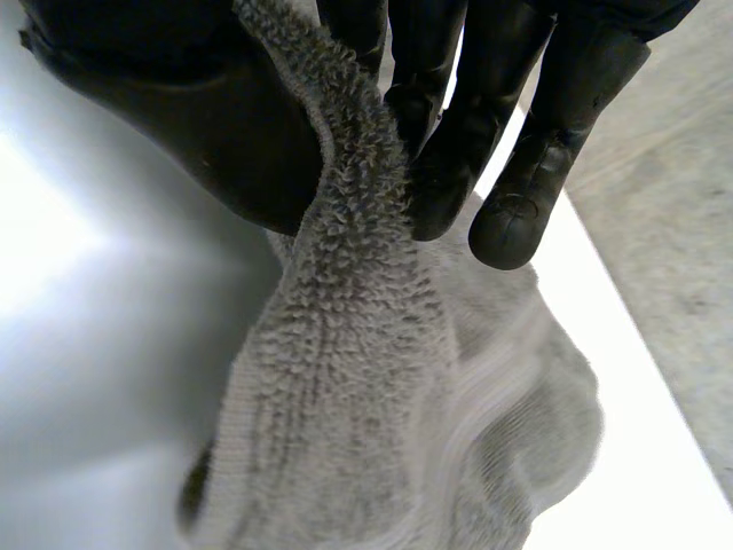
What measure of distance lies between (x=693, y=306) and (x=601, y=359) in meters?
0.166

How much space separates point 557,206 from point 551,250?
4.45 inches

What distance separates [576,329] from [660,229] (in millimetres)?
212

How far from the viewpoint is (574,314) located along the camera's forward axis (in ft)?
1.640

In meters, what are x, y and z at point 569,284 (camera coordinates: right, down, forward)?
(0.242, 0.016, 0.525)

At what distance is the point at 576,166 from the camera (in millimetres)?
654

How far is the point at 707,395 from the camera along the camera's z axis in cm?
54.4

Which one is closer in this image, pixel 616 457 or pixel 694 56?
pixel 616 457

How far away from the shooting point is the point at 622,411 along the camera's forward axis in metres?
0.472

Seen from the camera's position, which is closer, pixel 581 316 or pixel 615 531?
pixel 615 531

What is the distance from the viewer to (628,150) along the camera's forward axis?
60.7 centimetres

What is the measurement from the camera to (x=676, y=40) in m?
0.568

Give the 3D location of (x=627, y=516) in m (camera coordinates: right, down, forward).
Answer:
(0.239, 0.221, 0.403)

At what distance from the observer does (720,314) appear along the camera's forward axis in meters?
0.535

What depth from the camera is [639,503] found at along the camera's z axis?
42.2 centimetres

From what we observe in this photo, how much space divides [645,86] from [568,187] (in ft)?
0.515

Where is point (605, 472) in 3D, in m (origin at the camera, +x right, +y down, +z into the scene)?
(0.221, 0.184, 0.408)

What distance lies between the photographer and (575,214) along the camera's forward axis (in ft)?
2.121

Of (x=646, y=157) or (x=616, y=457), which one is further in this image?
(x=646, y=157)

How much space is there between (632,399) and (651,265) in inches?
7.46

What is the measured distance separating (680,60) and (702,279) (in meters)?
0.277
